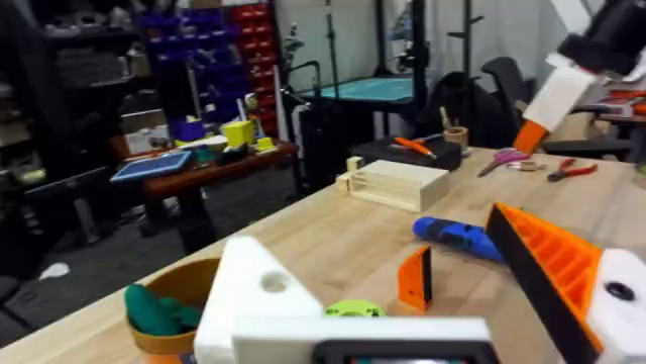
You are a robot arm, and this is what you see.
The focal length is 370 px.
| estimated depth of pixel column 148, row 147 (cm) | 207 |
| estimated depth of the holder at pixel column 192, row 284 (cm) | 47 |
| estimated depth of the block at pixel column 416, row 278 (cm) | 46 |
